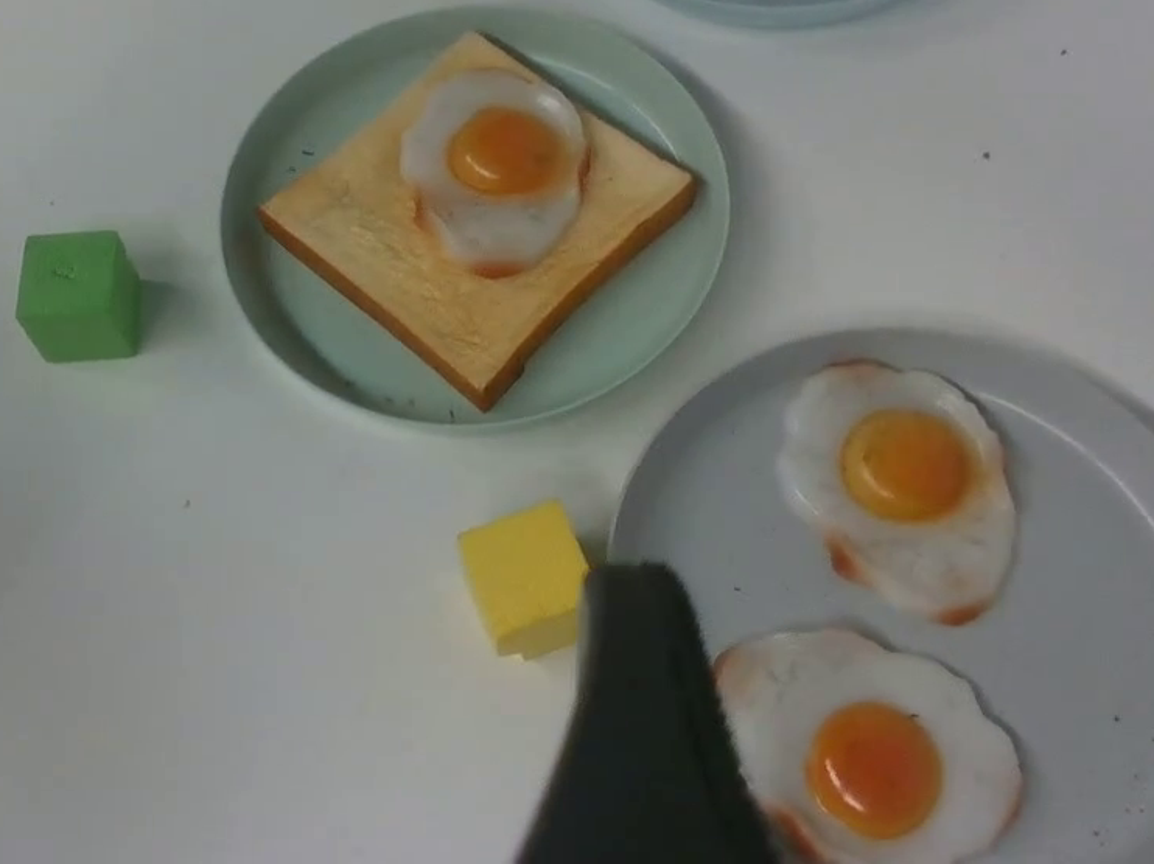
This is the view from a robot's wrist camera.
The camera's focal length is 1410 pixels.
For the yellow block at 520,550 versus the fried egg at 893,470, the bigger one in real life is the fried egg.
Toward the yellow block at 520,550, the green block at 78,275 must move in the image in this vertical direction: down.
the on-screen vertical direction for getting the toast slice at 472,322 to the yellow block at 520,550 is down
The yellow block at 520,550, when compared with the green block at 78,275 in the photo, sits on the right.
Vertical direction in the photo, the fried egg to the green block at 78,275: up.
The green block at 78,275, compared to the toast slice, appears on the left side in the image.
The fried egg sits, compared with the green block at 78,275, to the right in the photo.
